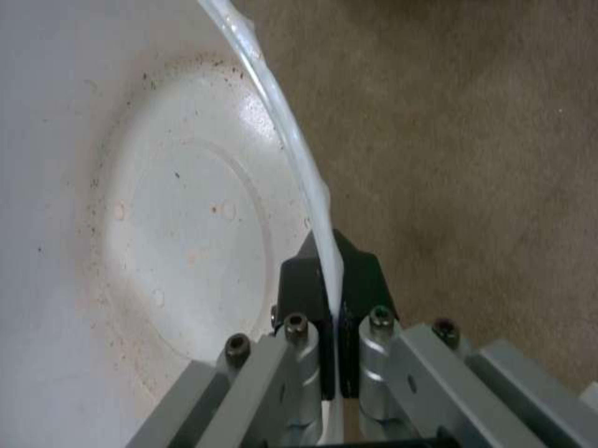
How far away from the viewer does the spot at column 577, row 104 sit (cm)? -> 52.4cm
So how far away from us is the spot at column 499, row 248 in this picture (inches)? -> 23.5in
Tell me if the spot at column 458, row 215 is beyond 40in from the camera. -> no
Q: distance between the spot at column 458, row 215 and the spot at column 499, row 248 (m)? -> 0.089m
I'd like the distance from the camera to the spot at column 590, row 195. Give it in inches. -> 21.0in
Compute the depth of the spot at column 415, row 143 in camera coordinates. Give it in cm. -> 63.1cm
